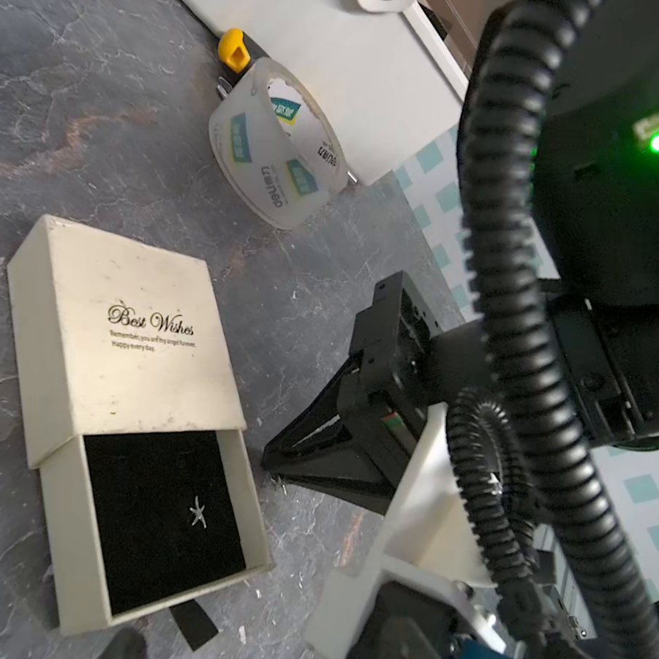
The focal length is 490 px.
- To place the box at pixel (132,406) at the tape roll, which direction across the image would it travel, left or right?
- Right
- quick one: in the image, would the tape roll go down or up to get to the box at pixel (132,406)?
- Down
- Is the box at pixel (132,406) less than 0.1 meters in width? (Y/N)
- Y
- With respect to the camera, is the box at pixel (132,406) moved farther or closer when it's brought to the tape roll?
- Farther
